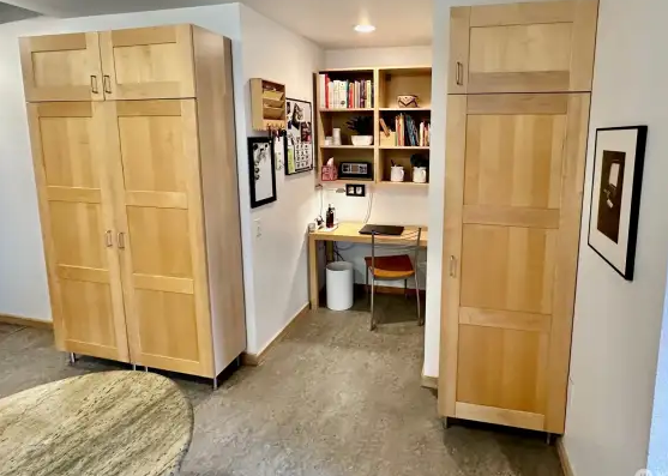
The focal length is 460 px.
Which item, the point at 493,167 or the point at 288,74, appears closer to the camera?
the point at 493,167

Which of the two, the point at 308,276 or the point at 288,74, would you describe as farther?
the point at 308,276

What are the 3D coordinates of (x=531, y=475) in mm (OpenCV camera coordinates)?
(937, 1122, 2193)

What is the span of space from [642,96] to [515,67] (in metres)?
0.78

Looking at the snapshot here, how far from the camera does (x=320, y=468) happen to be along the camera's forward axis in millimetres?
2279

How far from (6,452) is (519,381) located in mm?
2128

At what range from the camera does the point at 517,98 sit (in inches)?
81.5

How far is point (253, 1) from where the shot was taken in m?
2.77

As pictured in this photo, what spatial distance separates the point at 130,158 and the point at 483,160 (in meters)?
2.00

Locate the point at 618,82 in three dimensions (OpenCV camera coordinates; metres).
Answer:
(1.01, -0.56, 1.61)

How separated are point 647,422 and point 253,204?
2429 millimetres

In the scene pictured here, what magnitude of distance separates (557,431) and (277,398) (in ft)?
5.15

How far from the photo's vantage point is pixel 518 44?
2031 millimetres

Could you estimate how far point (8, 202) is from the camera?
3.74 metres

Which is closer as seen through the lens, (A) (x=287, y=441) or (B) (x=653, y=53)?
(B) (x=653, y=53)

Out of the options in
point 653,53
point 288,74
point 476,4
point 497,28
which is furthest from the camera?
point 288,74

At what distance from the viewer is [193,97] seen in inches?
99.2

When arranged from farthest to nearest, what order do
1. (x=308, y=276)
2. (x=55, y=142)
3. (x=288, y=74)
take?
(x=308, y=276) > (x=288, y=74) > (x=55, y=142)

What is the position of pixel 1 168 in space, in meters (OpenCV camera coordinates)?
(-2.63, -0.55, 3.69)

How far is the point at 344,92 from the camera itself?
160 inches

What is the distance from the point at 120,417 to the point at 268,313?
1991 millimetres

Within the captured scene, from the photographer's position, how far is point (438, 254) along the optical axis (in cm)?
279

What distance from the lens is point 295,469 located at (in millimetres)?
2273
